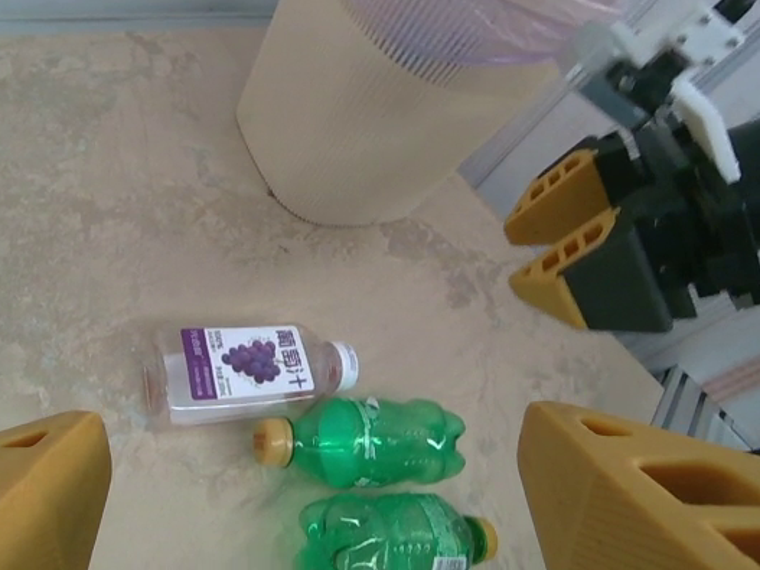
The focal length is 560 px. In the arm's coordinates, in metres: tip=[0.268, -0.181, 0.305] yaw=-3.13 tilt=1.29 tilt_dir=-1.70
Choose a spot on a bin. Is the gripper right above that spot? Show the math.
Bin: at (382, 127)
Where the gripper would land: below the image
Error right in the image ~ 0.136 m
Error up in the image ~ 0.352 m
Image right, in the arm's axes = (cos(yaw), sin(yaw)) = (cos(-3.13), sin(-3.13)) = (-1.000, -0.012)
Image up, in the arm's axes = (-sin(yaw), cos(yaw)) = (0.012, -1.000)
Move = error right * image right + error up * image up = 0.136 * (-1.000, -0.012) + 0.352 * (0.012, -1.000) = (-0.132, -0.354) m
New position = tip + move = (0.268, -0.181) + (-0.132, -0.354) = (0.136, -0.535) m
Length of the move = sqrt((-0.132)**2 + (-0.354)**2) = 0.378 m
Lined up (within 0.02 m)? 0.378 >= 0.02, so no
